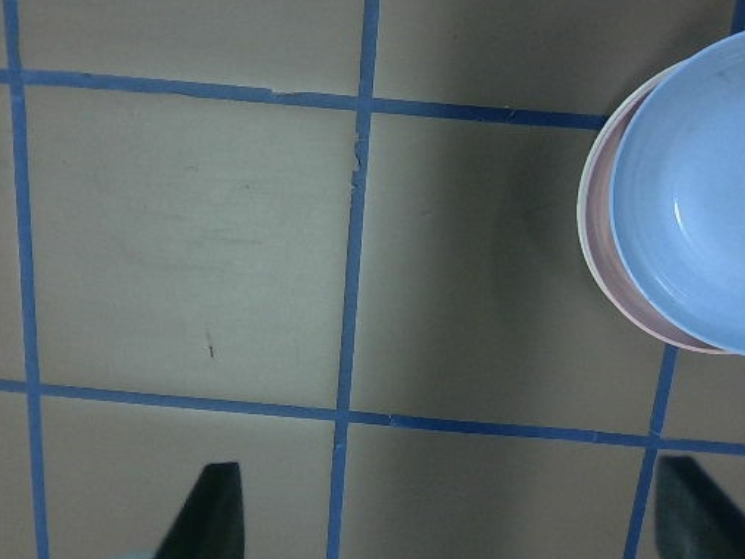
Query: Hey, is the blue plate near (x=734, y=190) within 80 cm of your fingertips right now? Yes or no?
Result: yes
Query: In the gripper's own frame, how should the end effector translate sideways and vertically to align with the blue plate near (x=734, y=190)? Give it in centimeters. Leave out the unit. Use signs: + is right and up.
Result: 22.2, 5.2
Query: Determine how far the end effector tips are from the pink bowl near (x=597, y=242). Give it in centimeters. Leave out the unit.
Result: 32.7
